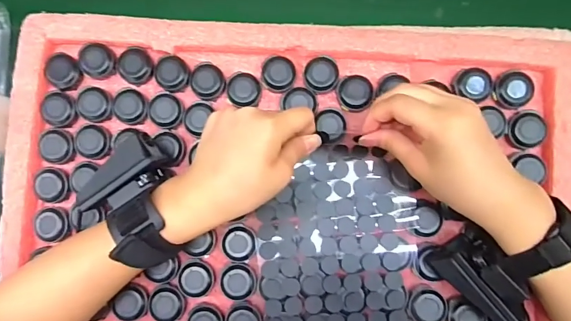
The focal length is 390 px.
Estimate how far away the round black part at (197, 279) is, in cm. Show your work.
Edge pixels: (195, 262), (195, 297)
Physical span ~ 2.8 cm
Apparent span = 297 - 262 = 35 px
Depth = focal length * physical span / apparent span = 390 * 2.8 / 35 = 31.2 cm
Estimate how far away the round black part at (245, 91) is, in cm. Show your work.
Edge pixels: (226, 89), (261, 89)
Physical span ~ 2.9 cm
Apparent span = 261 - 226 = 35 px
Depth = focal length * physical span / apparent span = 390 * 2.9 / 35 = 32.3 cm
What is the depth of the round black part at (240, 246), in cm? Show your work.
Edge pixels: (239, 226), (239, 261)
Physical span ~ 2.8 cm
Apparent span = 261 - 226 = 35 px
Depth = focal length * physical span / apparent span = 390 * 2.8 / 35 = 31.2 cm
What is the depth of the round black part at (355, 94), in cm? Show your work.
Edge pixels: (337, 92), (373, 92)
Physical span ~ 2.9 cm
Apparent span = 373 - 337 = 36 px
Depth = focal length * physical span / apparent span = 390 * 2.9 / 36 = 31.4 cm
